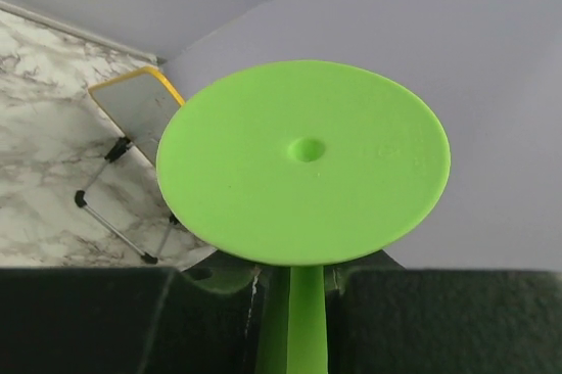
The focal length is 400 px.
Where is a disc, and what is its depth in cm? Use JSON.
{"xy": [306, 162], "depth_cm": 10.3}
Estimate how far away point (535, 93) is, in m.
0.643
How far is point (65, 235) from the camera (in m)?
0.510
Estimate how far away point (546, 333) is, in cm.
3.0
